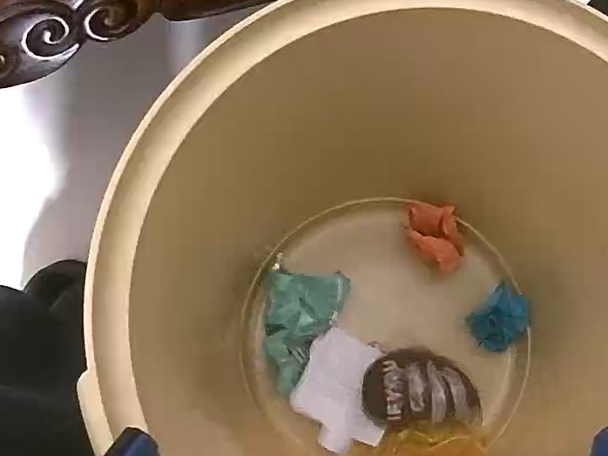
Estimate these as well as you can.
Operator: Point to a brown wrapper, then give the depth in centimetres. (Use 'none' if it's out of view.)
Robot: x=421, y=389, 38cm
